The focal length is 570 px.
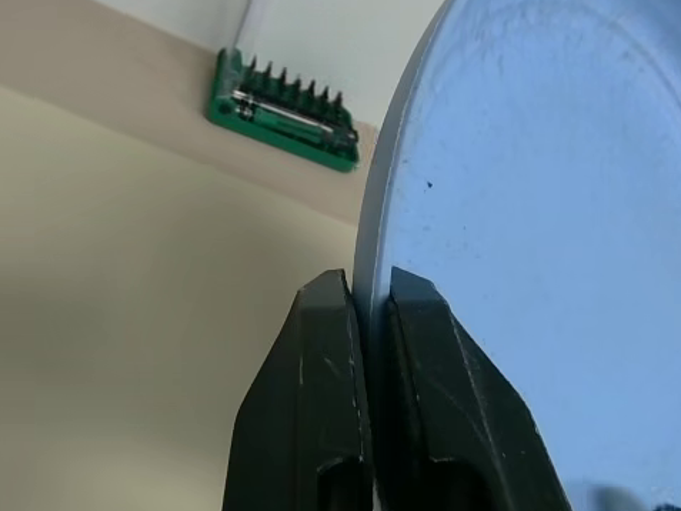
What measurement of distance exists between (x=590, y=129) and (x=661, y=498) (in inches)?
4.24

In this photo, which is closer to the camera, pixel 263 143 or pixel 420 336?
pixel 420 336

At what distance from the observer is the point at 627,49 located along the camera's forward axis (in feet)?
0.556

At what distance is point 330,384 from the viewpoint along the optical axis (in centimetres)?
6.8

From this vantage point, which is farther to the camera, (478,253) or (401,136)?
(478,253)

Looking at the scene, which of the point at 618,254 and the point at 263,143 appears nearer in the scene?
the point at 618,254

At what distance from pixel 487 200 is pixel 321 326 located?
6.9cm

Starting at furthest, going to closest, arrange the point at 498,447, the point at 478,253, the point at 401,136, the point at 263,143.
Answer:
the point at 263,143
the point at 478,253
the point at 401,136
the point at 498,447

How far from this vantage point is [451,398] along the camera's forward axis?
67 millimetres

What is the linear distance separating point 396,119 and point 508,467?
0.056 m

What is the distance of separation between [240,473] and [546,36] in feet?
0.435

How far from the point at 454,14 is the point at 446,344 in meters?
0.068

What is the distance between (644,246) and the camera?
6.95 inches

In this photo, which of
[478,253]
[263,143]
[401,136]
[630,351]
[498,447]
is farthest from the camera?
[263,143]

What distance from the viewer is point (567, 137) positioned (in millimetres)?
152

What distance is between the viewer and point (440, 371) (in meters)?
0.069

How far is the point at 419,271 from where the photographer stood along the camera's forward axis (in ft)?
0.373

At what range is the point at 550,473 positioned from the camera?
6.3 cm

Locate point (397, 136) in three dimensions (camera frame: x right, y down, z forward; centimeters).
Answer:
(0.9, -1.9, 8.9)

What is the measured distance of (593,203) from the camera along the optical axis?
0.159 m

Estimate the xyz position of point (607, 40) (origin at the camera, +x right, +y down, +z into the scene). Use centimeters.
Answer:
(7.7, -6.2, 16.3)

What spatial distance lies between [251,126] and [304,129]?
56 mm

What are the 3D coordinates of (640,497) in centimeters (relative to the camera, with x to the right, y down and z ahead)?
(8.3, 6.7, 16.1)
